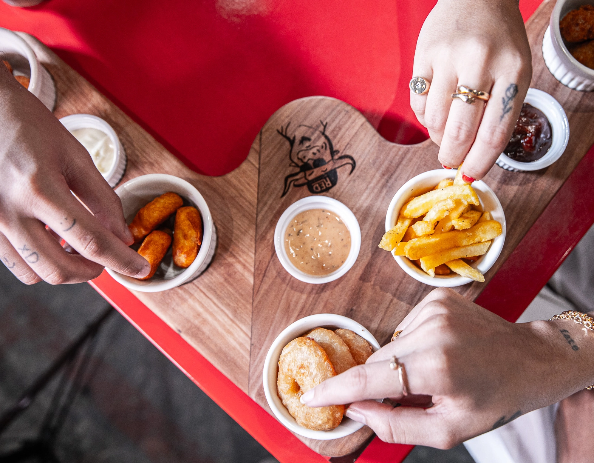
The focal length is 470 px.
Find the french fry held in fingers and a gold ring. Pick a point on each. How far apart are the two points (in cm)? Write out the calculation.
French fry held in fingers: pixel (438, 197), depth ≈ 33.3 cm
Gold ring: pixel (400, 374), depth ≈ 27.4 cm
Gap across the image ≈ 11.6 cm
Depth gap = 33.3 - 27.4 = 5.9 cm
Total distance = sqrt(gap across the image^2 + depth gap^2) = sqrt(11.6^2 + 5.9^2) = 13.0 cm
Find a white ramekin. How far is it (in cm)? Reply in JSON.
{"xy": [274, 371], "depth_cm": 35.3}
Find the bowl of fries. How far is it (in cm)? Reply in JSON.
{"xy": [444, 228], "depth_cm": 34.3}
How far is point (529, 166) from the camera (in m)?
0.374
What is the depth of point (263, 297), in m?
0.389
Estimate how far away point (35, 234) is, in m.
0.297
